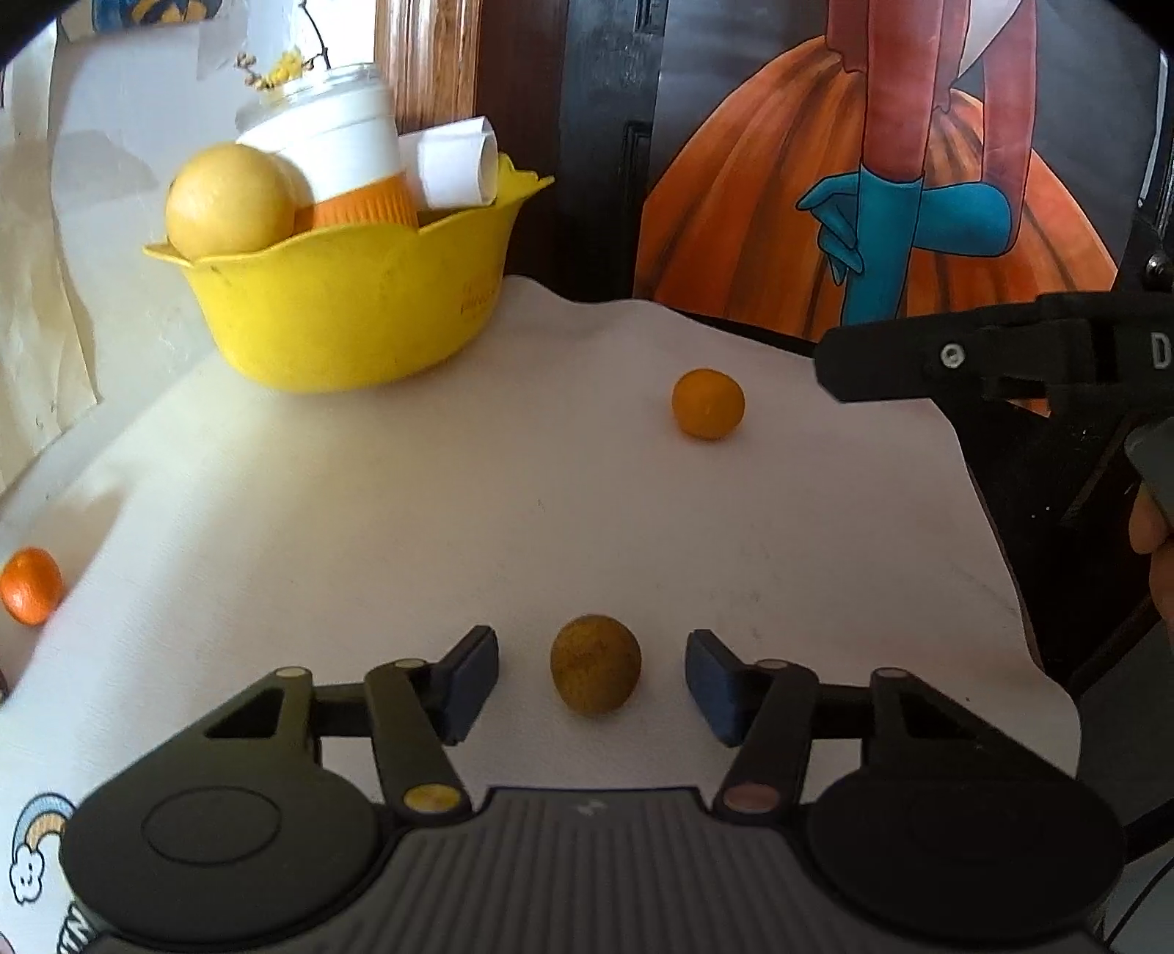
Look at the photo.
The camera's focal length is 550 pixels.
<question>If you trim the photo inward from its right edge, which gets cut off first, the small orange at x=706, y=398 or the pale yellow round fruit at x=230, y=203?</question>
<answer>the small orange</answer>
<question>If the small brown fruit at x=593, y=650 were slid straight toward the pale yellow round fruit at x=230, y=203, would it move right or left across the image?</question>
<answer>left</answer>
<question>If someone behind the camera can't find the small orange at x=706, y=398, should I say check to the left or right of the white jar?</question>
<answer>right</answer>
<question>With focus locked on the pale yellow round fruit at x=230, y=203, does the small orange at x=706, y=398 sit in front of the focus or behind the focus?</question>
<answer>behind the focus</answer>
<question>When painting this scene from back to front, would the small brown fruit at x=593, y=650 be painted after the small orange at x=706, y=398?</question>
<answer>yes</answer>
